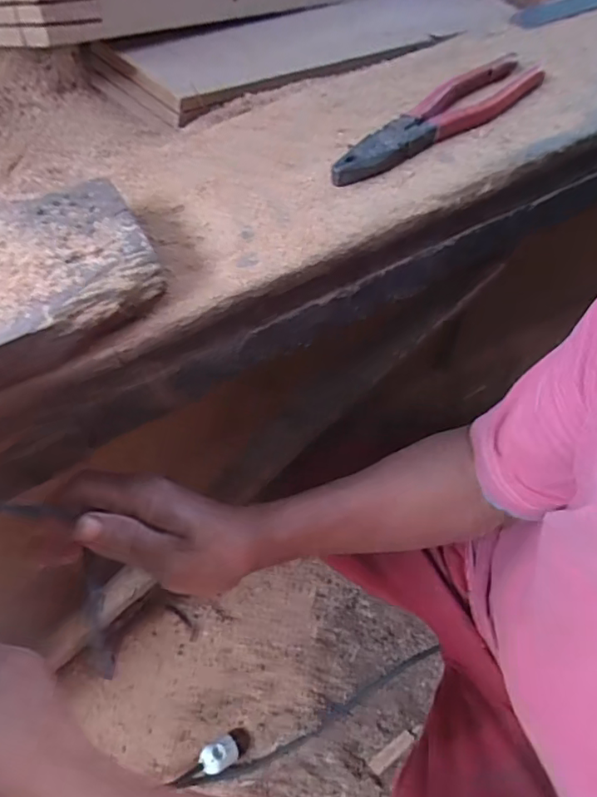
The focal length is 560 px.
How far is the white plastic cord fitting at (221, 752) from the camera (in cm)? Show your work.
Edges: (199, 764), (236, 745)
Physical size parallel to the image plane ≈ 5.7 cm
Size in the image = √((236 - 199)² + (764 - 745)²) = 42 px
Depth = focal length × physical size / size in the image = 560 × 5.7 / 42 = 76.0 cm
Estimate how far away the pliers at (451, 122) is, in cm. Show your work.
Edges: (331, 172), (542, 69)
Physical size parallel to the image plane ≈ 17.2 cm
Size in the image = √((542 - 331)² + (172 - 69)²) = 235 px
Depth = focal length × physical size / size in the image = 560 × 17.2 / 235 = 41.0 cm
